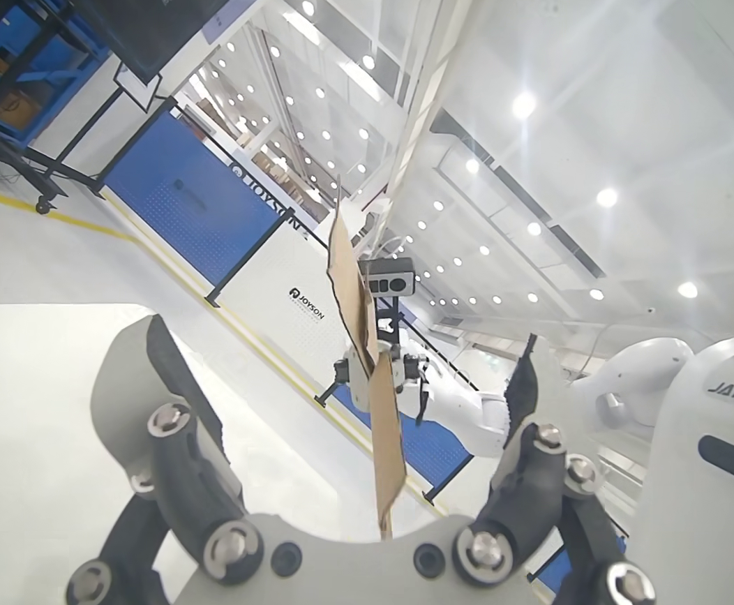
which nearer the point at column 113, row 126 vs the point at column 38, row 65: the point at column 38, row 65
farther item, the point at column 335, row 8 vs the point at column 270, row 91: the point at column 270, row 91
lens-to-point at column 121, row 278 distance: 2.12 m
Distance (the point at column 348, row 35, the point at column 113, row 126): 3.21 m
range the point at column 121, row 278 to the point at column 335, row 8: 4.22 m
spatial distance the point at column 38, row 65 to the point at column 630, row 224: 5.76 m
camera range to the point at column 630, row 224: 4.08 m
